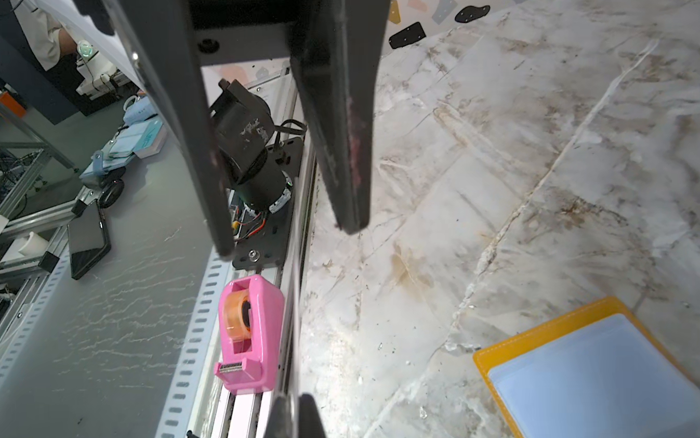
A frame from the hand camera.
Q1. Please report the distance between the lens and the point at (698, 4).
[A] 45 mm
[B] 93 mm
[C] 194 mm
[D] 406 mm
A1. D

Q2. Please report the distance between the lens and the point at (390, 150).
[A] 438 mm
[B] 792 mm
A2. A

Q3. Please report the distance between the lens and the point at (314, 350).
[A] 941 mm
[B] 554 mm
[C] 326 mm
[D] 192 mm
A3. C

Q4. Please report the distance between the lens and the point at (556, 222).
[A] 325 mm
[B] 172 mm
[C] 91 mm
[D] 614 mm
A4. A

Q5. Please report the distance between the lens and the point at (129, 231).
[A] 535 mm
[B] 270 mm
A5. A

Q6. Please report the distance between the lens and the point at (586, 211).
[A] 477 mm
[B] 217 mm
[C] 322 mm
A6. C

